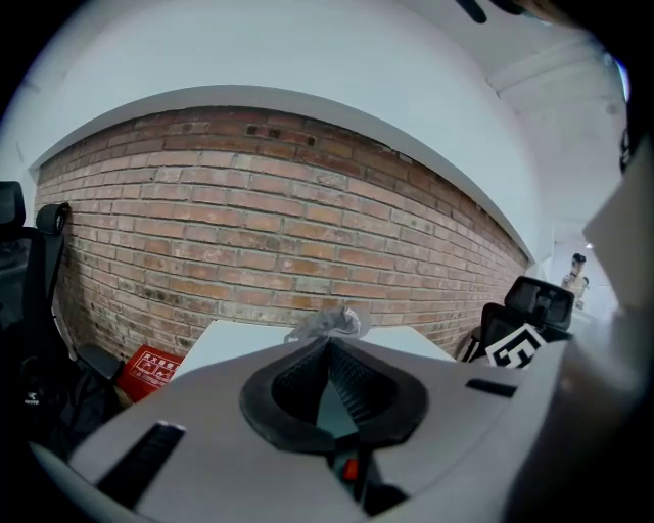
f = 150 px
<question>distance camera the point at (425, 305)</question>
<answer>Looks like 65.4 cm.</answer>
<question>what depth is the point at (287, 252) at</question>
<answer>It's 46.5 cm away.</answer>
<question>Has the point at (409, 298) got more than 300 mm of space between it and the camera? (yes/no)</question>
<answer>yes</answer>
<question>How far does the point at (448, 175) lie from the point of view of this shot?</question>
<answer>It's about 48.3 cm away.</answer>
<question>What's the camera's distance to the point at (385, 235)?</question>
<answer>The depth is 53.8 cm.</answer>
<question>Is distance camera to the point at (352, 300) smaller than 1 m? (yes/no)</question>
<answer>yes</answer>
